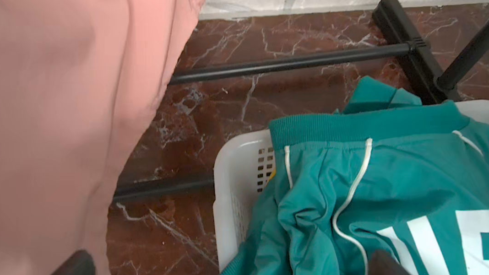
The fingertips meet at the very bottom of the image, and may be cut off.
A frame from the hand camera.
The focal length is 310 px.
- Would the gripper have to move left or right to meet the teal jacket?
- Right for the teal jacket.
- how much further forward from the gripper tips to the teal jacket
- 12.6 cm or so.
